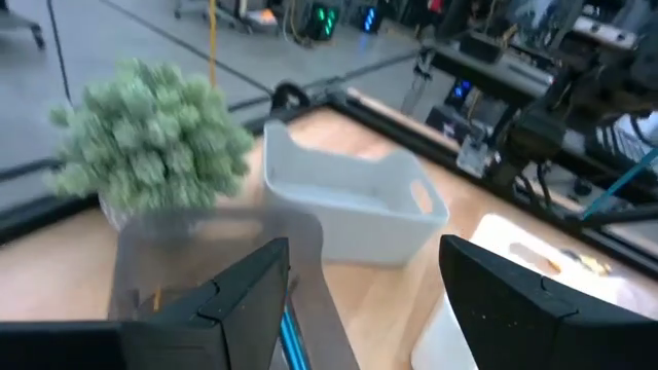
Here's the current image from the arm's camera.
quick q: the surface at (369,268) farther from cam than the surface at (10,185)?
No.
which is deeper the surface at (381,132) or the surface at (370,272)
surface at (381,132)
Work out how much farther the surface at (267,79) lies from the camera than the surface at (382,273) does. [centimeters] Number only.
264.7
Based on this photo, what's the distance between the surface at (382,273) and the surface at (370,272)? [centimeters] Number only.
1.5
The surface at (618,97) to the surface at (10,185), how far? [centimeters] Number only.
178.7
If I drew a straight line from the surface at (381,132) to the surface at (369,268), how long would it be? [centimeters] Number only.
36.5
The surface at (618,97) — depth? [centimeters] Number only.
31.9
